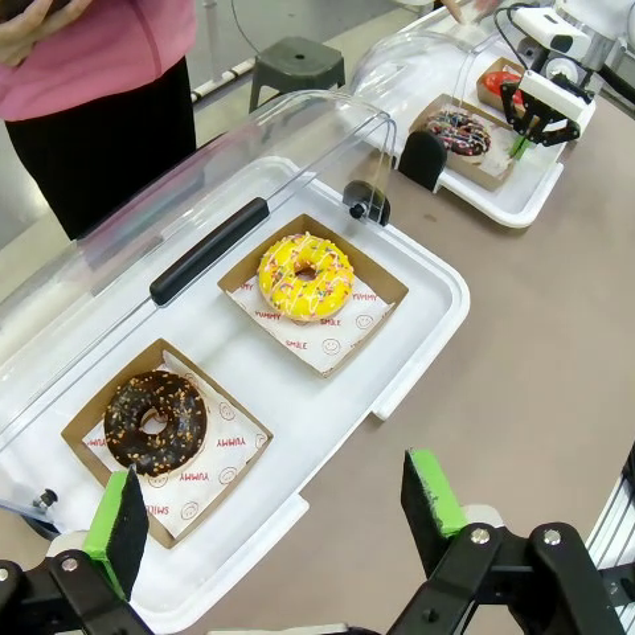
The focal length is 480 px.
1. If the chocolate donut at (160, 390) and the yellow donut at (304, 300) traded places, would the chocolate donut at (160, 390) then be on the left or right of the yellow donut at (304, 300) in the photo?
right
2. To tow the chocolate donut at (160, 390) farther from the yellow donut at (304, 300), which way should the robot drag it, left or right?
left
